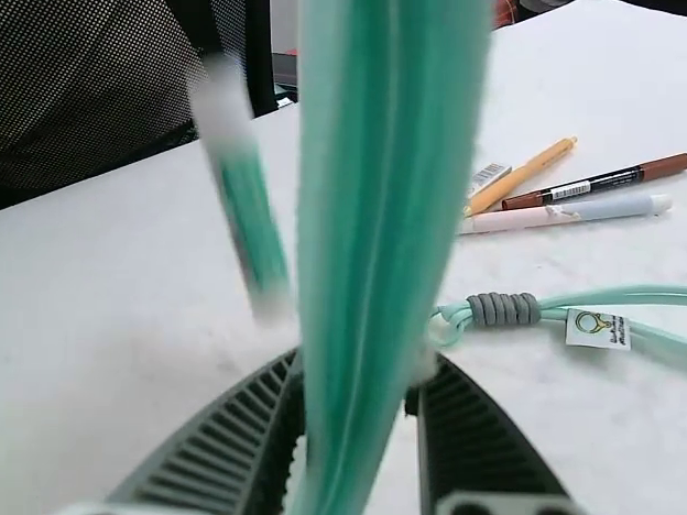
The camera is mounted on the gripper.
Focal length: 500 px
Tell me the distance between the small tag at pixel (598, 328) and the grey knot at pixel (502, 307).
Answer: ~4.7 cm.
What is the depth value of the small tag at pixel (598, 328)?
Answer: ~25.6 cm.
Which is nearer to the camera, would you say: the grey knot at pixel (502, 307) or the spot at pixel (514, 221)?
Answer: The grey knot at pixel (502, 307).
